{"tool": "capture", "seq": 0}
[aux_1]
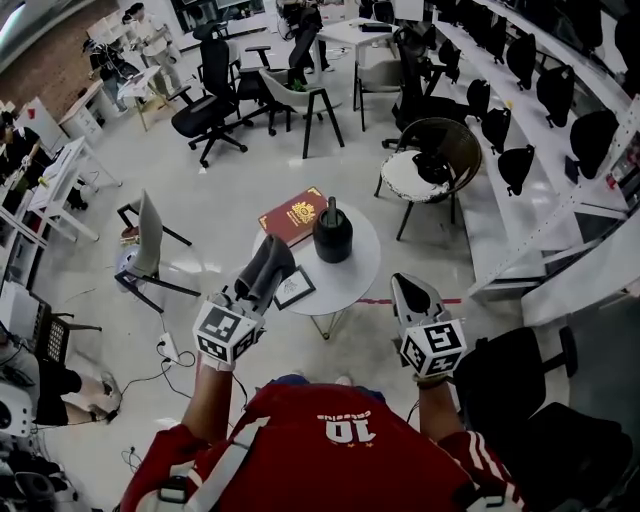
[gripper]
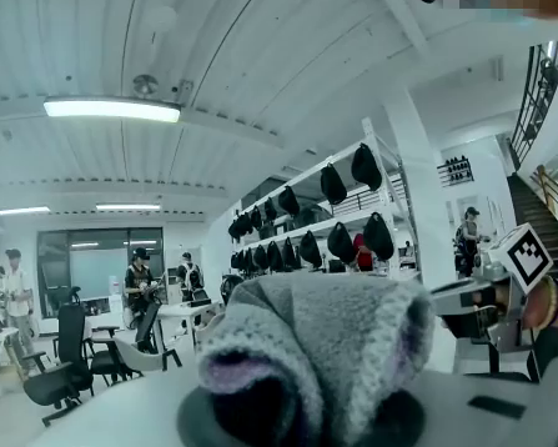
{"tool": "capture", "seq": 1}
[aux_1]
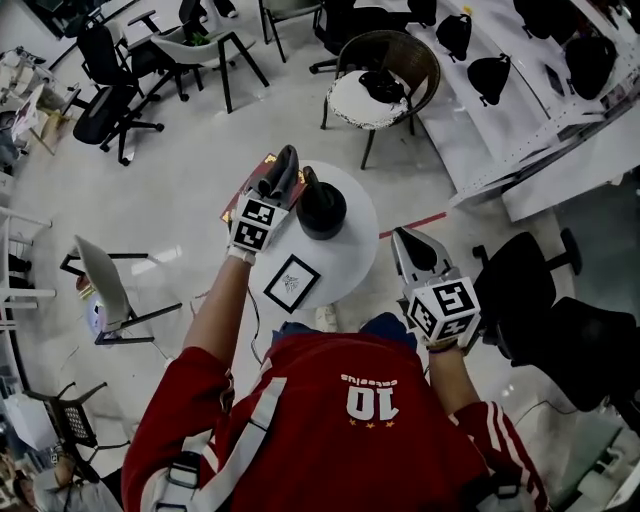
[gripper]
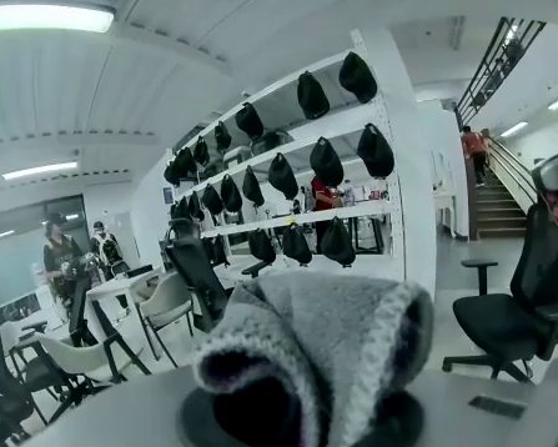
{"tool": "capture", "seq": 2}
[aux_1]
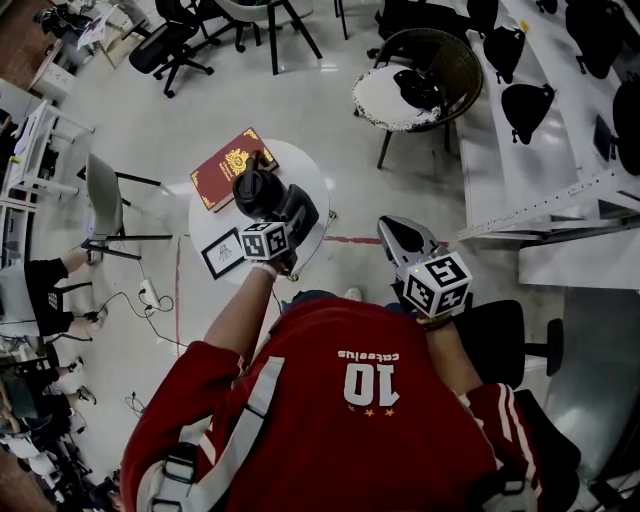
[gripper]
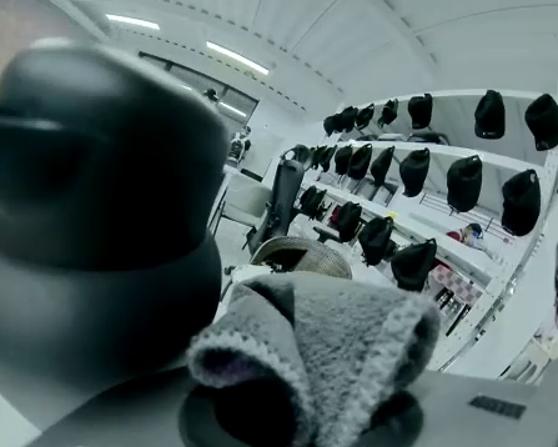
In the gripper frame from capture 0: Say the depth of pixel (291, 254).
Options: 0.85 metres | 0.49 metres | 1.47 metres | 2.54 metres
1.47 metres
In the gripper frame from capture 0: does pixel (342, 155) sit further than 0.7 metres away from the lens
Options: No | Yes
Yes
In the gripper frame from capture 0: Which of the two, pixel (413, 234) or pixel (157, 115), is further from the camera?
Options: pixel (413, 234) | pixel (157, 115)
pixel (157, 115)
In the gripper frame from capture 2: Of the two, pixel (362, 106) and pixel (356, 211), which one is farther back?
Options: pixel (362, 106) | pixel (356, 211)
pixel (362, 106)
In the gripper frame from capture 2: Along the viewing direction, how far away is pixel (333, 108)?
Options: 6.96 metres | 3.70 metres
3.70 metres
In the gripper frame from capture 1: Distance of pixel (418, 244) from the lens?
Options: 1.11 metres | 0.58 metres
1.11 metres
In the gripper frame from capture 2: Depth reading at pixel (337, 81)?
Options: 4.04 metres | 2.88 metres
2.88 metres
